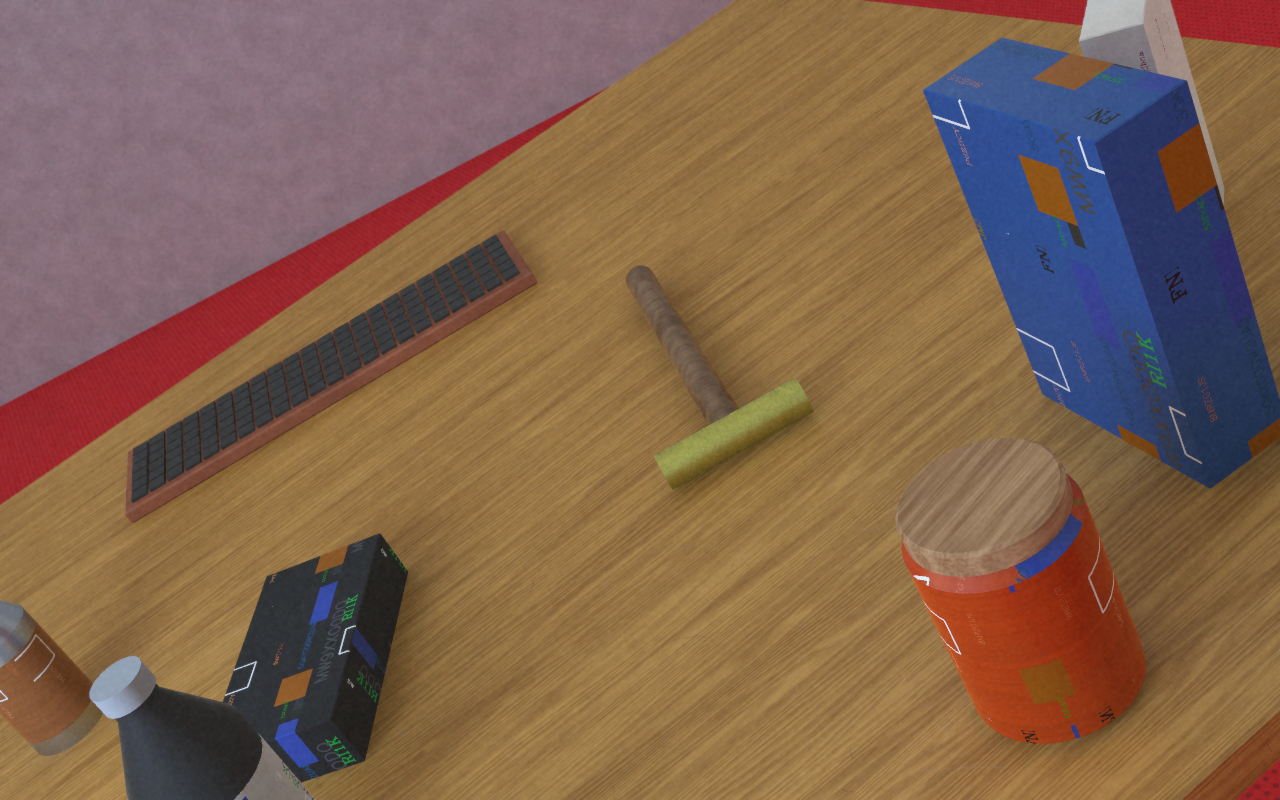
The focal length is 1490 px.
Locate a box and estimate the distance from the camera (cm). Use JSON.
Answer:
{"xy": [1112, 250], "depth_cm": 73.3}

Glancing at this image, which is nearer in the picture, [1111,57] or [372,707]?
[1111,57]

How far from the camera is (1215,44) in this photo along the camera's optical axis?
1.170m

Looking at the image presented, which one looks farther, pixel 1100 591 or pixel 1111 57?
pixel 1111 57

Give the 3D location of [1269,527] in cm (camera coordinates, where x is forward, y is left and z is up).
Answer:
(75.6, -32.0, -6.5)

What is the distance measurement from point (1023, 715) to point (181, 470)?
909 millimetres

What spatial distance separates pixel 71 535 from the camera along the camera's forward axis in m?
1.412

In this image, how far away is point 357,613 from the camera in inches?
39.31

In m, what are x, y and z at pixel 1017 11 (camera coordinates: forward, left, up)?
(3.590, -0.910, 0.937)

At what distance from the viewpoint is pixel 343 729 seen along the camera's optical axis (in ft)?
3.040

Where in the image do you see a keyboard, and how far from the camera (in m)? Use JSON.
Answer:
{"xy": [323, 373], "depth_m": 1.410}

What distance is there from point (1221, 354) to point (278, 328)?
1078mm

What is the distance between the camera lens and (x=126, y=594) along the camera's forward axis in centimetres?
126.5

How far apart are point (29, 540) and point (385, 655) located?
1.990 feet

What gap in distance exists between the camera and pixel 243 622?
1.141 m

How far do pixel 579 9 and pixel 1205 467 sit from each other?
149.12 inches

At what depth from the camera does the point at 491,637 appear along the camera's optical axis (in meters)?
0.981

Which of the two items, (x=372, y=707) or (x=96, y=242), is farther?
(x=96, y=242)

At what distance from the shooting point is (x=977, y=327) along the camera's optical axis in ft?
3.318
